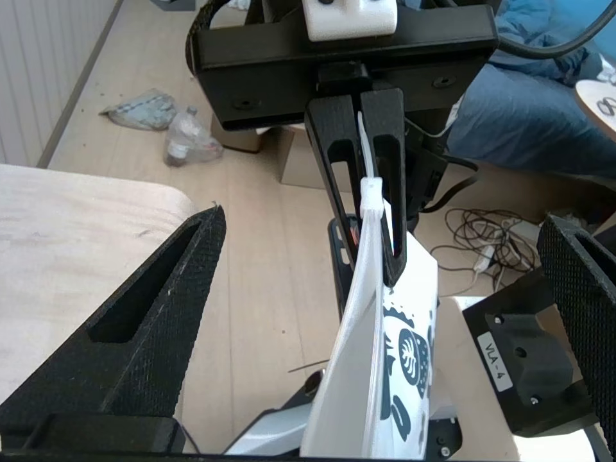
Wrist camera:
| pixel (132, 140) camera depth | 1.623 m |
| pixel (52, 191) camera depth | 0.375 m |
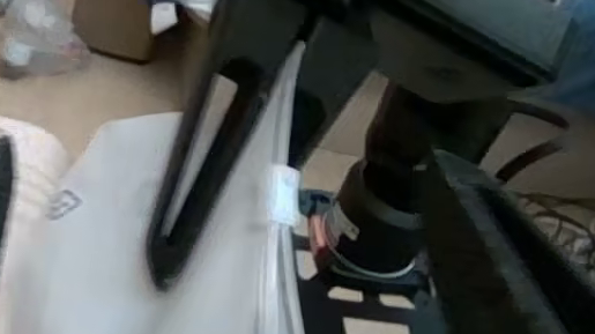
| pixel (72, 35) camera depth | 1.623 m |
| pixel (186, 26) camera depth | 1.640 m |
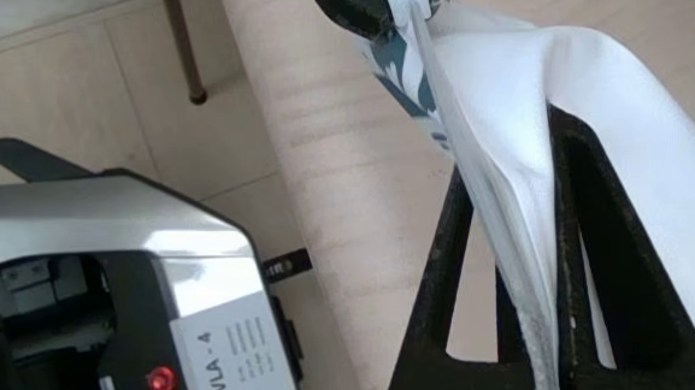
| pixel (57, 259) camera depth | 0.907 m |
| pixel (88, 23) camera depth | 1.278 m |
